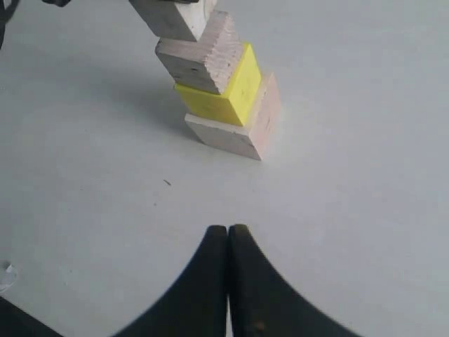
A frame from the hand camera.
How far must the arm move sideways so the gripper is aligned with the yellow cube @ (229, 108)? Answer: right: 0.7 cm
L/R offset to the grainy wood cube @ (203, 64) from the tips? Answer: left: 1.5 cm
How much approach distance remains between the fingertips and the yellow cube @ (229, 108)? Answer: approx. 21.9 cm
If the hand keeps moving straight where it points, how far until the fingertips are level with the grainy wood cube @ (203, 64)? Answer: approx. 17.4 cm
